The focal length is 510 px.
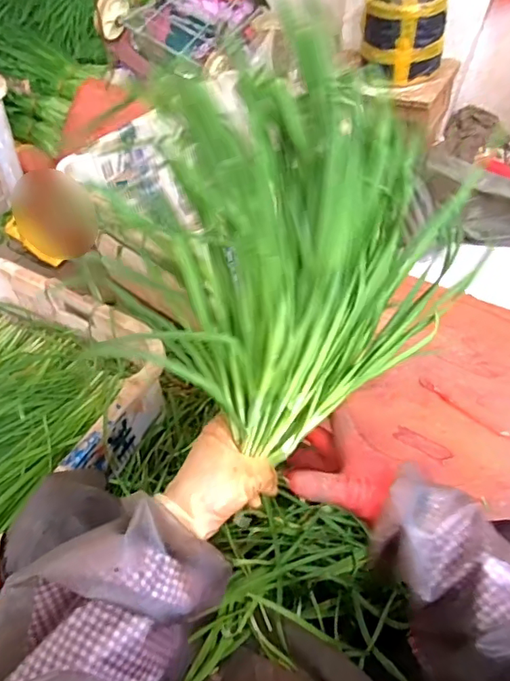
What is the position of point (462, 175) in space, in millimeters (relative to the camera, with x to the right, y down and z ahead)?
(585, -466, 1436)

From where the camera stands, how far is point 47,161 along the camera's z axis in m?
1.641

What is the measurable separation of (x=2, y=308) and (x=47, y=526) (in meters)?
0.631

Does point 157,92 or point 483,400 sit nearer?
point 483,400

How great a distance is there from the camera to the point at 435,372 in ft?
2.553

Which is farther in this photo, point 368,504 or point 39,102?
point 39,102

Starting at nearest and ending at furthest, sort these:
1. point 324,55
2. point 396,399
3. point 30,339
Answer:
1. point 396,399
2. point 30,339
3. point 324,55

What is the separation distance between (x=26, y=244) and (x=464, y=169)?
1278mm

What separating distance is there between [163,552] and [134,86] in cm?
173.5

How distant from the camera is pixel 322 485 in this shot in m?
0.406

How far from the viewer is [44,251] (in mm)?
1494

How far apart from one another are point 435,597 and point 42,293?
791 millimetres

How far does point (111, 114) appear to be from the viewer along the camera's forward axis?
5.633 feet

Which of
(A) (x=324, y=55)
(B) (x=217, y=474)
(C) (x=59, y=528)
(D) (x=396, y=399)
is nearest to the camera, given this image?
(B) (x=217, y=474)

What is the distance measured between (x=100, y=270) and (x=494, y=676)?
126.8 centimetres

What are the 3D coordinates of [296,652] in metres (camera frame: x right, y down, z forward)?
(0.042, 0.313, 0.512)

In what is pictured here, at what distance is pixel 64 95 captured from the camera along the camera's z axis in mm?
1704

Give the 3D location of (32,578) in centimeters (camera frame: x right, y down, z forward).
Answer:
(-15.4, 16.4, 34.9)

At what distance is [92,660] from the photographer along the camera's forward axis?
1.109 ft

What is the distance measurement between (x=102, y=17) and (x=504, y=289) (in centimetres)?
145.3

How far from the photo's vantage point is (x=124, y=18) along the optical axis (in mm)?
1630

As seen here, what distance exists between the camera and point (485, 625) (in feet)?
1.213

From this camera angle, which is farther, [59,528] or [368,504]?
[59,528]
